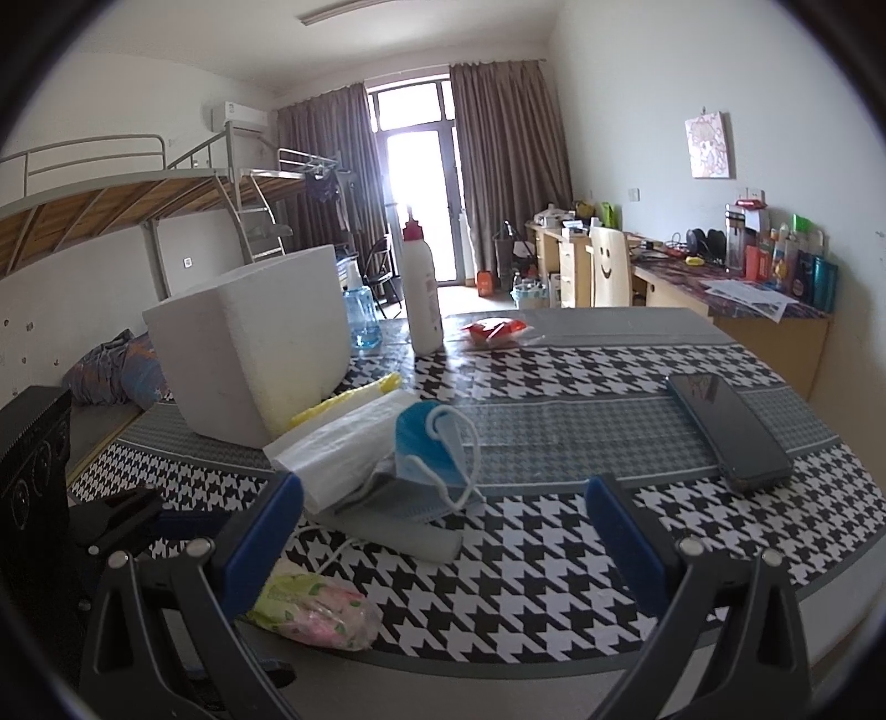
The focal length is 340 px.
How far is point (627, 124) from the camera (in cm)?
150.2
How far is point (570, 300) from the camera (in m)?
1.881
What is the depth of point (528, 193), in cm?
324.3
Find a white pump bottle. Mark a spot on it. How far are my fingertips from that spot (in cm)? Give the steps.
Where the fingertips would meet: pixel (446, 470), depth ~ 12.9 cm
White pump bottle: pixel (420, 288), depth ~ 40.5 cm
Ahead = object depth - fingertip depth = 40.5 - 12.9 = 27.6 cm
Right of the fingertips ~ -3.0 cm
Down from the fingertips ~ -14.4 cm
Straight-line distance = sqrt(ahead**2 + right**2 + down**2) = sqrt(27.6**2 + (-3.0)**2 + (-14.4)**2) = 31.3 cm
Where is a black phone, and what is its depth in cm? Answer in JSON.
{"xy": [726, 432], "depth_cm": 20.5}
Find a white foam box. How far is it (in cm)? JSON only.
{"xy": [249, 344], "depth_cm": 24.6}
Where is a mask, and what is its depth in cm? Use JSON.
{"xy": [432, 449], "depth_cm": 16.6}
